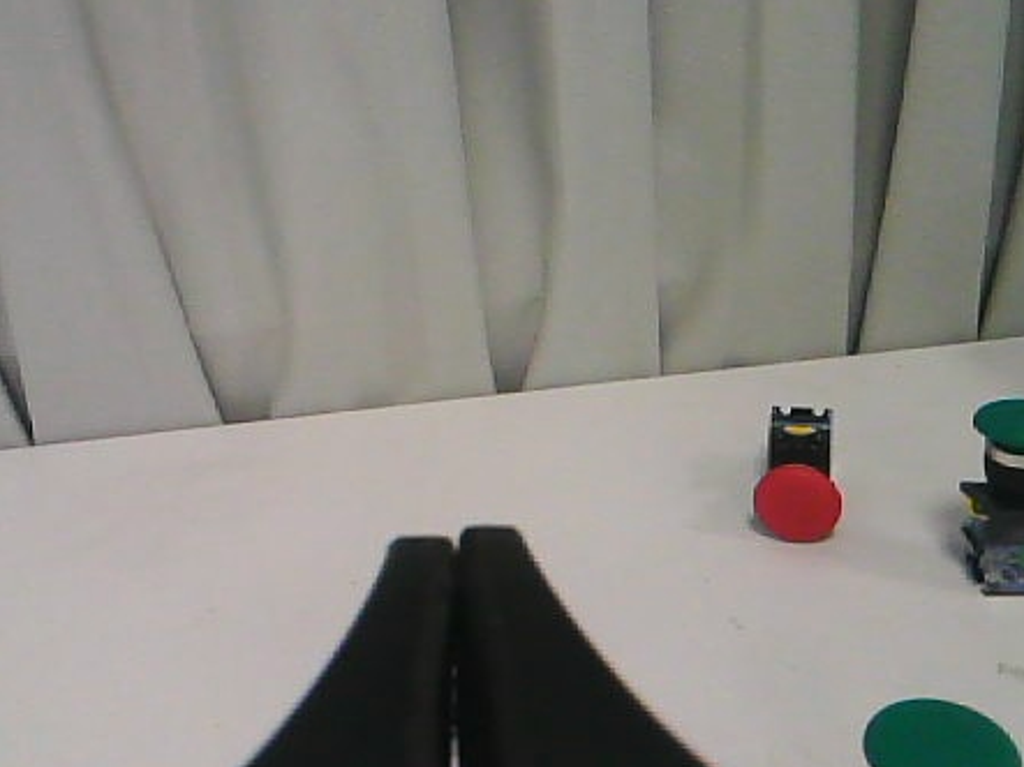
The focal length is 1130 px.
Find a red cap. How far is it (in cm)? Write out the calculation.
Position in the image: (798, 504)
Edge pixels: (754, 503), (840, 503)
Span in the image = 840 − 754 = 86 px
Actual span ≈ 3.7 cm
Distance from the camera = focal length × actual span / span in the image = 1130 × 3.7 / 86 = 48.6 cm
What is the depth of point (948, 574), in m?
0.49
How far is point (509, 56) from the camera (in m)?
0.61
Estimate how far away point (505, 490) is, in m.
0.58
